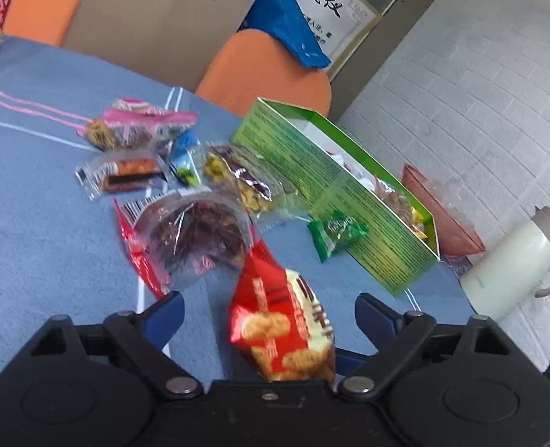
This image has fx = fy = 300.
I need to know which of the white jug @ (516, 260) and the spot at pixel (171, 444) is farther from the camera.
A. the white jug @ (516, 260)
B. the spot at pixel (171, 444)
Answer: A. the white jug @ (516, 260)
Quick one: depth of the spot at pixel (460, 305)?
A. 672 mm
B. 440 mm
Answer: B. 440 mm
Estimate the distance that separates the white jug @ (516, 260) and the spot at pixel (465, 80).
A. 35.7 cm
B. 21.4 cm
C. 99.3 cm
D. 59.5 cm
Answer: D. 59.5 cm
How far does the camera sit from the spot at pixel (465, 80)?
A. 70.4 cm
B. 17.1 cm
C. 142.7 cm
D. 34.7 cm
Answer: A. 70.4 cm
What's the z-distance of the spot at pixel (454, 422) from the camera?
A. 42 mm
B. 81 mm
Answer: A. 42 mm
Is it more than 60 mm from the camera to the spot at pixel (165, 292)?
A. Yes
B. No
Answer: A. Yes
